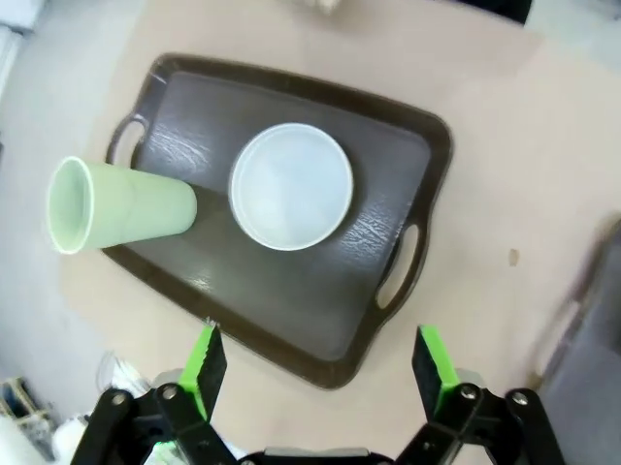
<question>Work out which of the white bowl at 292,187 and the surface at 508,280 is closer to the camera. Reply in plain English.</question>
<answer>The surface at 508,280, it seems.</answer>
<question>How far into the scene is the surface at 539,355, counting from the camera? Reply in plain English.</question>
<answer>I'd say 0.290 m.</answer>
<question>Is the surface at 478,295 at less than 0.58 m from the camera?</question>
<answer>Yes.</answer>
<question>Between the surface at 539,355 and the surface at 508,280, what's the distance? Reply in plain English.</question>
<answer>I get 0.087 m.</answer>
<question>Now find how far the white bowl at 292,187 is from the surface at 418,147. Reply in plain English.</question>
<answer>About 0.131 m.</answer>
